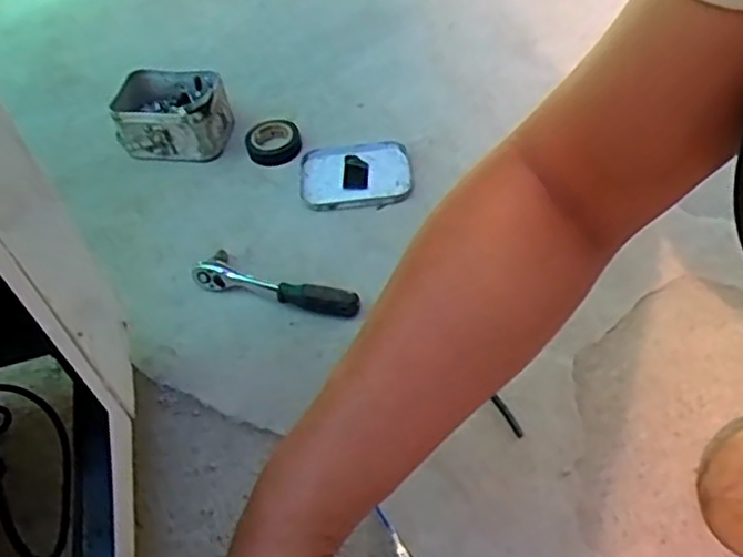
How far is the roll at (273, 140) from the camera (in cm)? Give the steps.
Endpoints: (245, 142), (302, 142)
Actual size ≈ 5.9 cm
Apparent size = 302 − 245 = 57 px
Focal length ≈ 720 px
Depth = focal length × actual size ÷ apparent size = 720 × 5.9 ÷ 57 = 74.5 cm
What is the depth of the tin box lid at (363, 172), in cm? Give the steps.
Endpoints: (299, 185), (412, 172)
Actual size ≈ 11.2 cm
Apparent size = √((412 − 299)² + (185 − 172)²) = 114 px
Depth = focal length × actual size ÷ apparent size = 720 × 11.2 ÷ 114 = 70.7 cm
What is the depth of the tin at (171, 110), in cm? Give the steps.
Endpoints: (111, 115), (233, 115)
Actual size ≈ 12.8 cm
Apparent size = 233 − 111 = 122 px
Depth = focal length × actual size ÷ apparent size = 720 × 12.8 ÷ 122 = 75.5 cm
